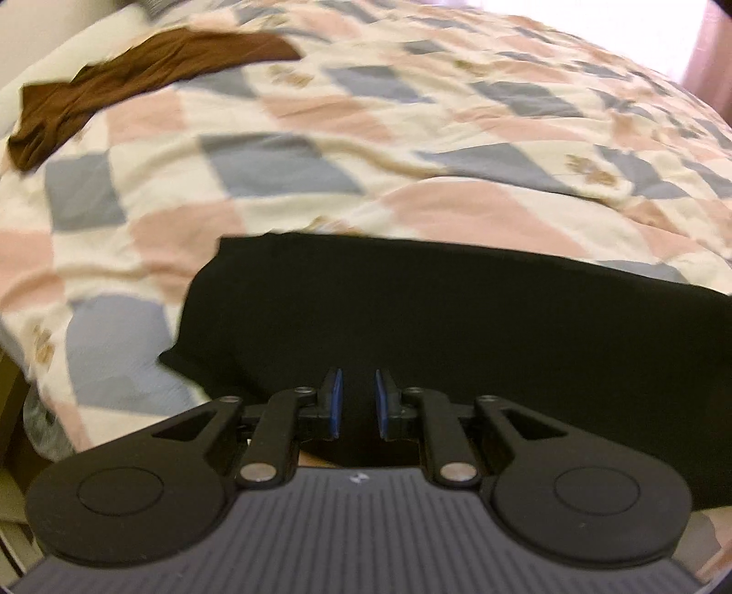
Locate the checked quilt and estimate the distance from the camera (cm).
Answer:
[320,151], 36.5 cm

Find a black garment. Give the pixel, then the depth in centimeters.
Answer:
(435,320), 18.4 centimeters

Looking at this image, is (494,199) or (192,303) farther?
(494,199)

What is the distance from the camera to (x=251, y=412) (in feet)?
0.301

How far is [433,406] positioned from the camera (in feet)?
0.304

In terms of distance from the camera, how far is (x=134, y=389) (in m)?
0.219

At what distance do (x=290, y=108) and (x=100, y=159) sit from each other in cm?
27.5

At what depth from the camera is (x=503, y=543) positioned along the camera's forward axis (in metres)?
0.042

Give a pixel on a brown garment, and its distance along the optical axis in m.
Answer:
(137, 73), 0.433 m

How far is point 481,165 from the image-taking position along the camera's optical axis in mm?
363

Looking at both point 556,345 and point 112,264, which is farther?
point 112,264

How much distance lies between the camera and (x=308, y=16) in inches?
24.27

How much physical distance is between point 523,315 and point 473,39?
2.638 ft

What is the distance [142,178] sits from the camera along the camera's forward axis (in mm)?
333

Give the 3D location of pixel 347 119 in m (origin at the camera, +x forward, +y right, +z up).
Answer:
(0.414, -0.016, 0.232)

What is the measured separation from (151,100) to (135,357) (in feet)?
1.296

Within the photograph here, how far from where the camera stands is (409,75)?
1.618 feet

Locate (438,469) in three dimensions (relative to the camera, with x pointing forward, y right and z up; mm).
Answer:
(62, 16, -35)

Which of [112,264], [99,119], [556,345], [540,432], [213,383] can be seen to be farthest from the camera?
[99,119]

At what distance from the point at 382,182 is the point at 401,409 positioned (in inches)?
11.17
